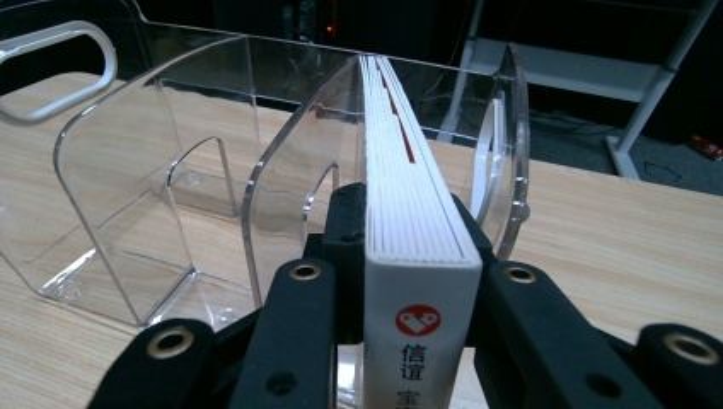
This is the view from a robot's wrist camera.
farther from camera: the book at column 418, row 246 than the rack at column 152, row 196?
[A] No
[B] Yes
A
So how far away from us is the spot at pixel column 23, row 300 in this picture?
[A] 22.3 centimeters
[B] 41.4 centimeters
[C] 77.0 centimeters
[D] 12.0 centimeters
A
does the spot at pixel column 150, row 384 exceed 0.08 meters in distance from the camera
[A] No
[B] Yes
A
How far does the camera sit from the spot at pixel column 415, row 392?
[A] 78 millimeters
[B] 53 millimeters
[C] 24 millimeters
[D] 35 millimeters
A
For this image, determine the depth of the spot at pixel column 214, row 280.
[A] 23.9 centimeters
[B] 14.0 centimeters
A
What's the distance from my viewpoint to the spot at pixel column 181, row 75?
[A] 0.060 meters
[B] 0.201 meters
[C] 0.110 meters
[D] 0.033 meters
B
